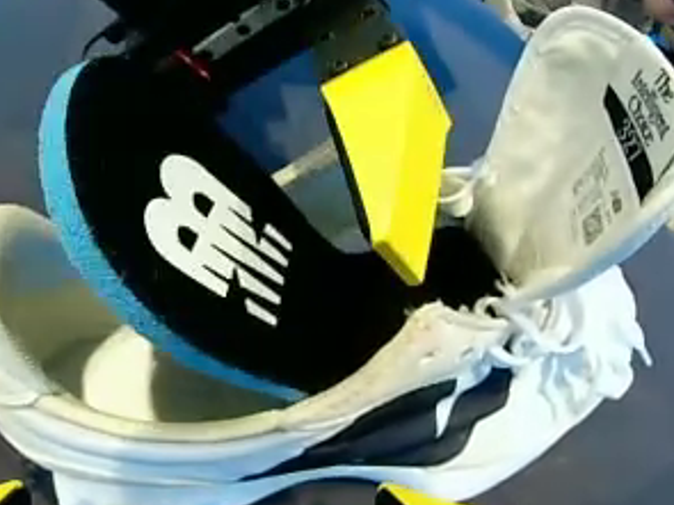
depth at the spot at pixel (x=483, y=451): 166 mm
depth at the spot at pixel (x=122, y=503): 146 mm
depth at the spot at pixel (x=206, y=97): 144 mm
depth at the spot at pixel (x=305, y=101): 342 mm
